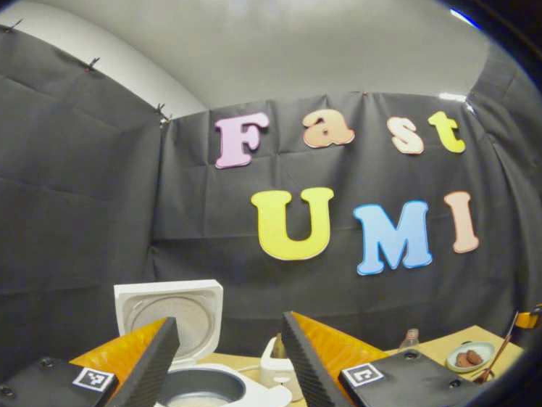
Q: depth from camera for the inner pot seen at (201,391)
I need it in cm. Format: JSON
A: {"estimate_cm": 38.5}
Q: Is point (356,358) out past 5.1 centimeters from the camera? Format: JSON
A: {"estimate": true}
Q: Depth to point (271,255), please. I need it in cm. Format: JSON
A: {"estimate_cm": 95.4}
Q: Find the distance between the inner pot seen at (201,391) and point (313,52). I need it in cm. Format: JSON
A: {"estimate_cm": 313.0}
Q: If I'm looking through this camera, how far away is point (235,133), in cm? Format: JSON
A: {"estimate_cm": 122.0}
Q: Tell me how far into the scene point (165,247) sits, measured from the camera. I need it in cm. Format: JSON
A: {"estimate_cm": 106.5}
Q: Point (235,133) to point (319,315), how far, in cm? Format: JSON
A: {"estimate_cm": 110.0}
